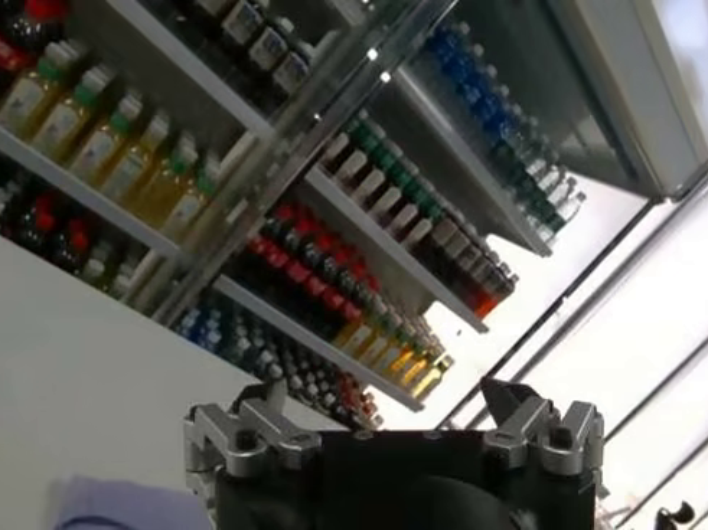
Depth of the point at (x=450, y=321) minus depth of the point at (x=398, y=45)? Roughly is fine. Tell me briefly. Looks like 0.9 m.
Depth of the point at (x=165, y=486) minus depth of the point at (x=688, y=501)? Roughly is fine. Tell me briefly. Looks like -3.0 m.
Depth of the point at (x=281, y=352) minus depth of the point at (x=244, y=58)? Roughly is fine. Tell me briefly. Looks like 0.4 m.
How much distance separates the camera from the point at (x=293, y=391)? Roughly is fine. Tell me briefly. 1.4 m.
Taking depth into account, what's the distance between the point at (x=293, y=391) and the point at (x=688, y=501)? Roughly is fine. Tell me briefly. Around 3.7 m, point to point.
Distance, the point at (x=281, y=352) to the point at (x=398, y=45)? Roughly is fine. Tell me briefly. About 0.9 m.
